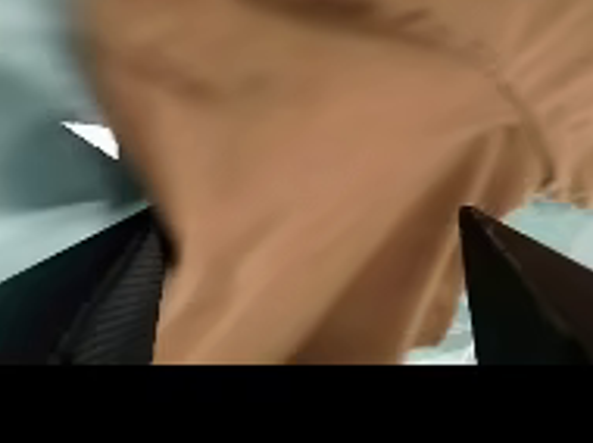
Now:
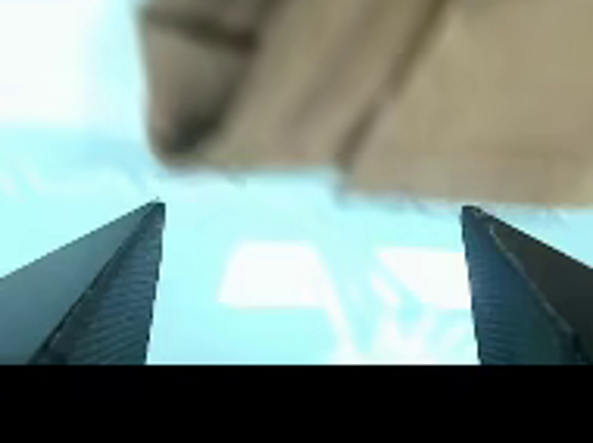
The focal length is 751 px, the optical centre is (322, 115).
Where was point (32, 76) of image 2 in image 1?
out of view
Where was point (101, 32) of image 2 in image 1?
out of view
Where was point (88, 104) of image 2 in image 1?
out of view
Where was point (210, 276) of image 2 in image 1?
out of view
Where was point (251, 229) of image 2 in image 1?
out of view
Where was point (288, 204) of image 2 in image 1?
out of view
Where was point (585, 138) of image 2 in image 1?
out of view
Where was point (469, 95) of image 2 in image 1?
out of view
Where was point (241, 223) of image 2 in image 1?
out of view
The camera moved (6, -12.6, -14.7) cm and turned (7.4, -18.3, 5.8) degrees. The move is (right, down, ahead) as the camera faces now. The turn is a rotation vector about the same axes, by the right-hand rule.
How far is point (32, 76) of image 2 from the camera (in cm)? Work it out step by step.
Match in image 1: out of view, so can't triangulate
Depth ~ 20.9 cm
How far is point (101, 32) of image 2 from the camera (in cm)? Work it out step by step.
Match in image 1: out of view, so can't triangulate
Depth ~ 21.1 cm
